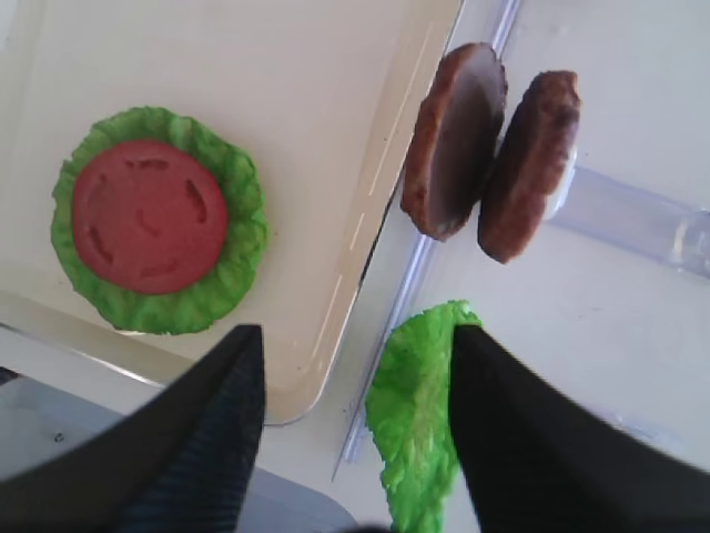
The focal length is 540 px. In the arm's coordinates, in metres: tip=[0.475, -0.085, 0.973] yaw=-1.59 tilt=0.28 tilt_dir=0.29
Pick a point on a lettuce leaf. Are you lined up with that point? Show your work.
Lettuce leaf: pixel (416, 422)
Where the gripper would land: (384, 256)
Error right in the image: about 0.019 m
Error up in the image: about -0.081 m
Image right, in the arm's axes = (cos(yaw), sin(yaw)) = (cos(-1.59), sin(-1.59)) = (-0.019, -1.000)
Image up, in the arm's axes = (-sin(yaw), cos(yaw)) = (1.000, -0.019)
Move = error right * image right + error up * image up = 0.019 * (-0.019, -1.000) + (-0.081) * (1.000, -0.019) = (-0.081, -0.017) m
Target = tip + move = (0.475, -0.085) + (-0.081, -0.017) = (0.394, -0.102) m
Length of the move = sqrt((-0.081)^2 + (-0.017)^2) = 0.083 m
Lined up (within 0.02 m)? 0.083 >= 0.02, so no
